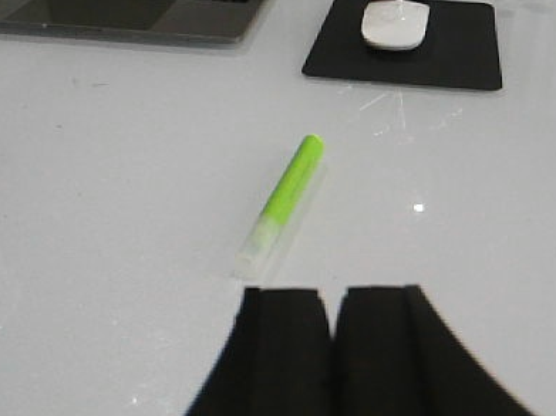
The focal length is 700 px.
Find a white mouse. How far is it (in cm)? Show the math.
Position in the image: (393, 24)
Opposite edges: (361, 24), (425, 24)
Apparent size = 425 - 361 = 64 px
True size: about 5.6 cm
Distance = focal length * true size / apparent size = 700 * 5.6 / 64 = 61.2 cm
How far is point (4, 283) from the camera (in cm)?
36.1
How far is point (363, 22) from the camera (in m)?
0.626
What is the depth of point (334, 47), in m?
0.625
